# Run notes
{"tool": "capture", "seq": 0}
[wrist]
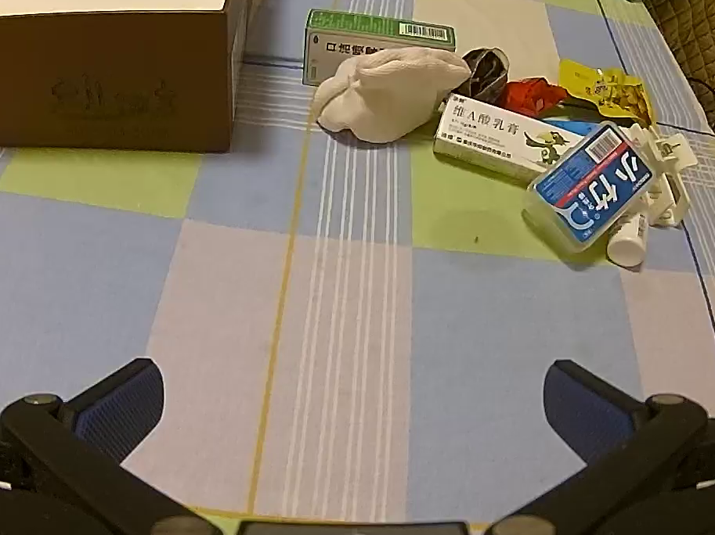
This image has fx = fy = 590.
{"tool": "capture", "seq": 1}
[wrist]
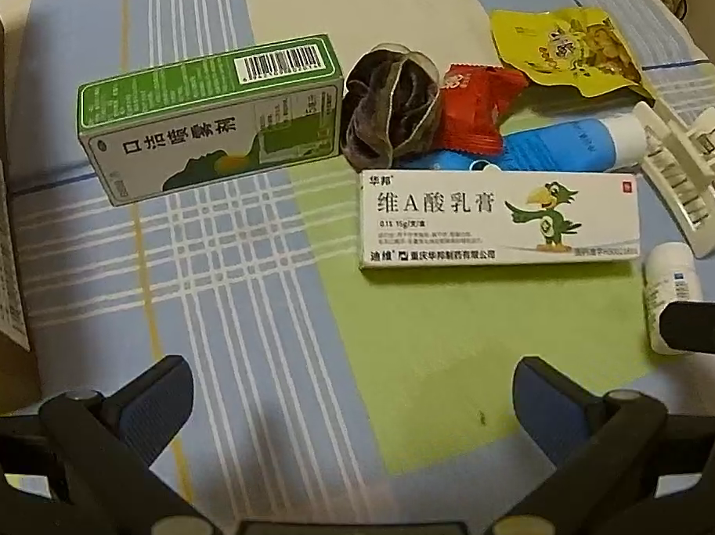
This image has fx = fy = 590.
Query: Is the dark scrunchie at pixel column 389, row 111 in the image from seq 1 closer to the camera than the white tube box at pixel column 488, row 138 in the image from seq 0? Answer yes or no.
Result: yes
